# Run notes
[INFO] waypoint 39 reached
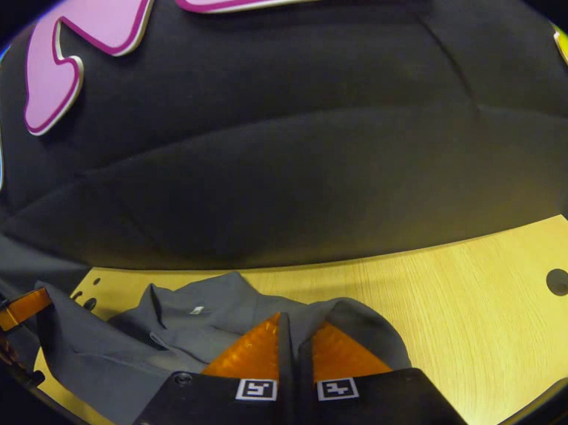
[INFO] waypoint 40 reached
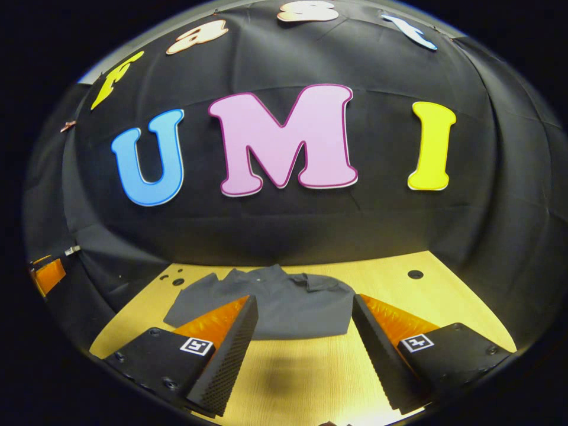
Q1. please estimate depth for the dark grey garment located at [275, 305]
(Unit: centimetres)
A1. ~45.7 cm

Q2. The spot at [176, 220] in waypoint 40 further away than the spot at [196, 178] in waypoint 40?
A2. Yes

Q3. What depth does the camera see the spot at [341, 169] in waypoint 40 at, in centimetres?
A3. ~43.3 cm

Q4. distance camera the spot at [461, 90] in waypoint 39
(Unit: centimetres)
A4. ~10.4 cm

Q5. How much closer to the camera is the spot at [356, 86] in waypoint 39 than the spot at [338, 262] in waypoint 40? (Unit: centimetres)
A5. 51.0 cm

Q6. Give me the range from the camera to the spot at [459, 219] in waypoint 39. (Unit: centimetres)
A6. ~21.9 cm

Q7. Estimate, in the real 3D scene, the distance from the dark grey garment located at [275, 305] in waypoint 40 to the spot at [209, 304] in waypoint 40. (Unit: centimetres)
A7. ~19.5 cm

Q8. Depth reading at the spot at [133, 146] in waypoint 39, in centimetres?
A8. ~15.2 cm

